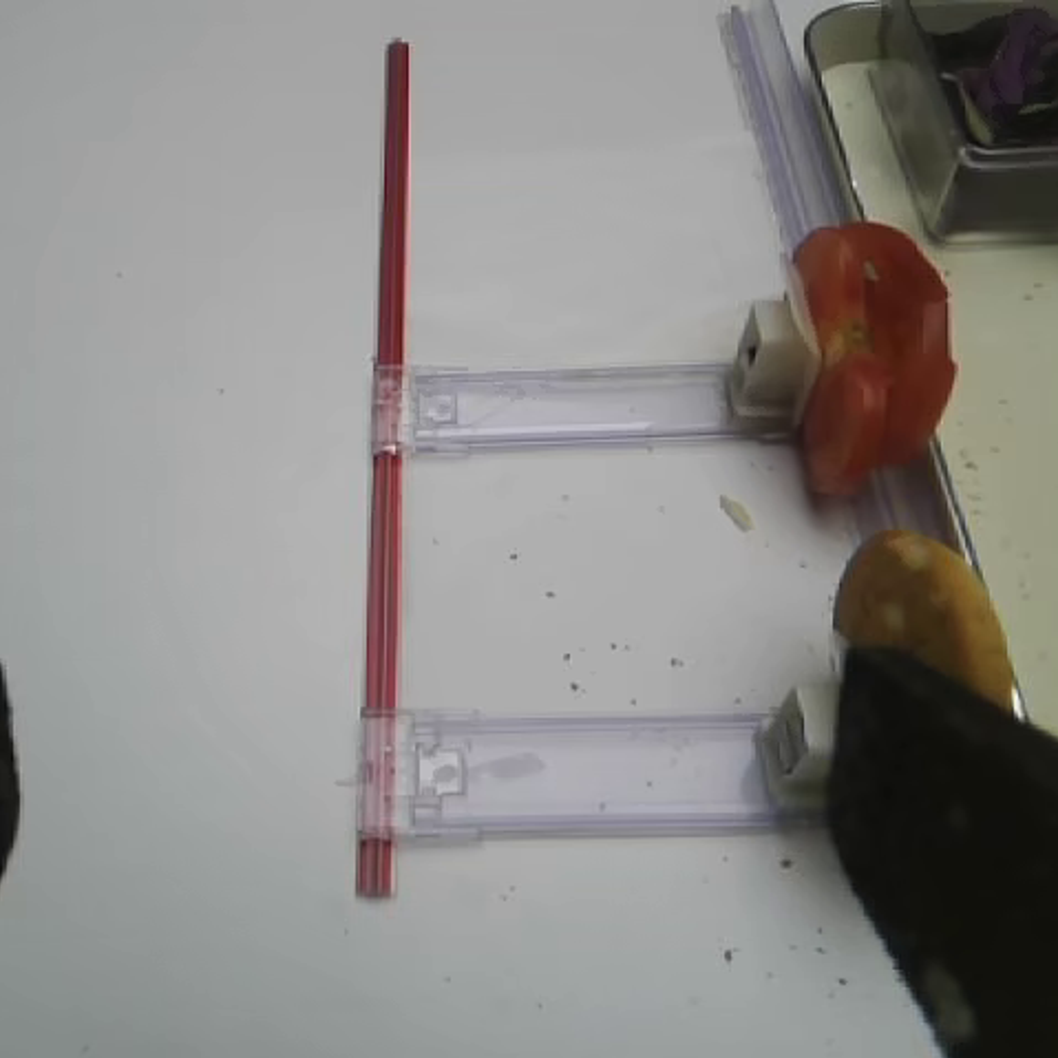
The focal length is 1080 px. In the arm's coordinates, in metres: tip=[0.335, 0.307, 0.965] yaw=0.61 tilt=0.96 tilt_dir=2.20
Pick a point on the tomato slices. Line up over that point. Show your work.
Tomato slices: pixel (873, 356)
Spot straight below the gripper: (440, 1005)
Error right in the image ≈ 0.141 m
Error up in the image ≈ 0.176 m
Image right, in the arm's axes = (cos(yaw), sin(yaw)) = (cos(0.61), sin(0.61)) = (0.820, 0.573)
Image up, in the arm's axes = (-sin(yaw), cos(yaw)) = (-0.573, 0.820)
Move = error right × image right + error up × image up = 0.141 × (0.820, 0.573) + 0.176 × (-0.573, 0.820) = (0.015, 0.225) m
Goal = tip + move = (0.335, 0.307) + (0.015, 0.225) = (0.350, 0.532) m
Distance to move = √(0.015² + 0.225²) = 0.225 m
Lined up before the move (within 0.02 m)? 0.225 ≥ 0.02, so no
